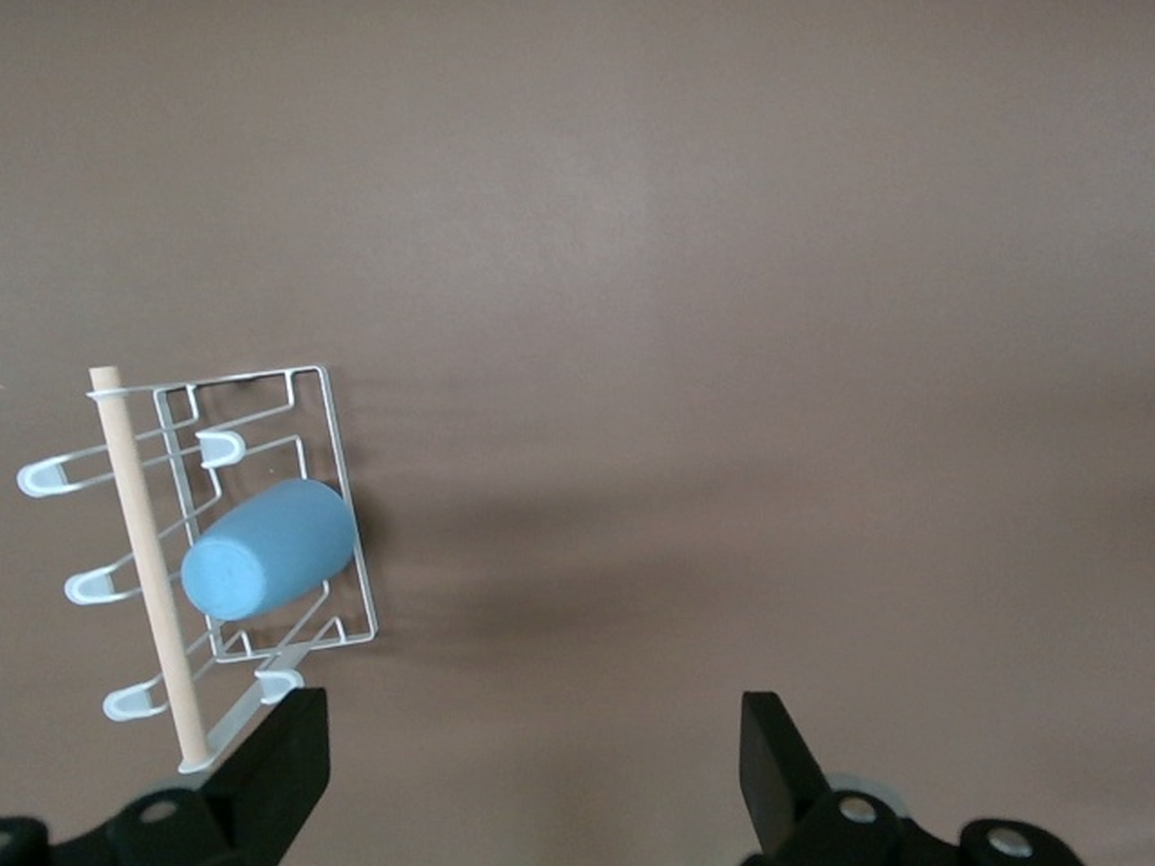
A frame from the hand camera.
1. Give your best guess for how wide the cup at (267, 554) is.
About 69 mm
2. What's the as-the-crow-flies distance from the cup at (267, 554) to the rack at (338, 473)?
About 142 mm
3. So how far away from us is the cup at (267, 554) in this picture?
About 421 mm
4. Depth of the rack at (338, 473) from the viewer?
About 556 mm
